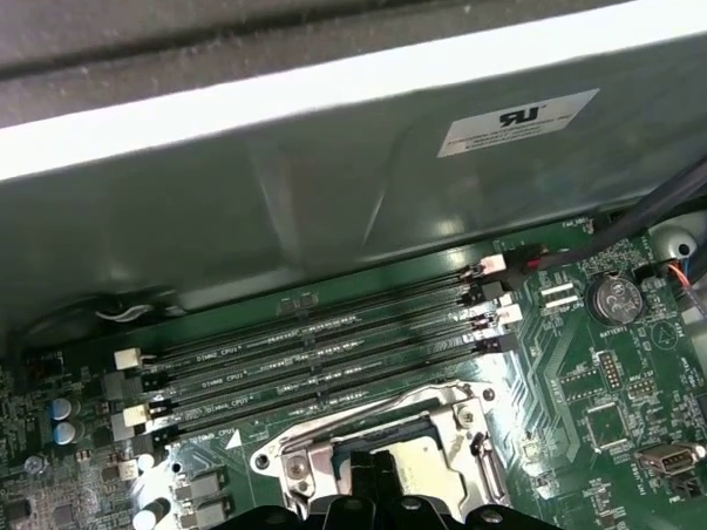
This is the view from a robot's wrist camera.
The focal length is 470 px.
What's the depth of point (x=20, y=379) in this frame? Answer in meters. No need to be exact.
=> 0.16 m
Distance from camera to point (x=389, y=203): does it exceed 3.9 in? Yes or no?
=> yes
